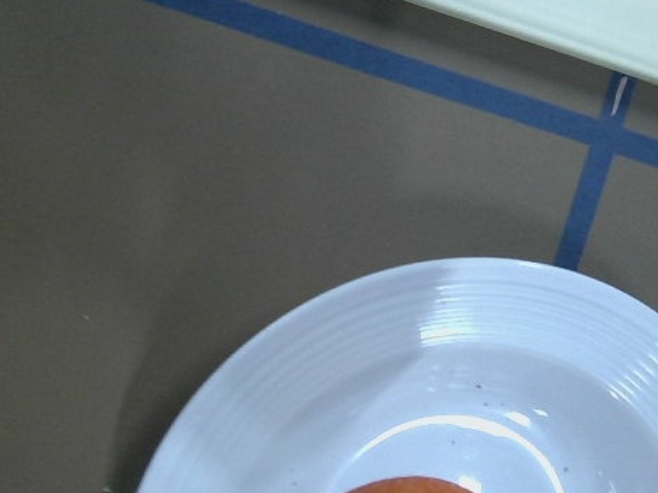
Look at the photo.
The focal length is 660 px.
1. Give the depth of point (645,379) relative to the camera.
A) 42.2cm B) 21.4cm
B) 21.4cm
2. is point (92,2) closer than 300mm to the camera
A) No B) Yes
B) Yes
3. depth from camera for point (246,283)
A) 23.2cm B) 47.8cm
A) 23.2cm
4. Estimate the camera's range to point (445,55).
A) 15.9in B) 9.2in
B) 9.2in
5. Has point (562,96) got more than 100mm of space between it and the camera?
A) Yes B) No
A) Yes
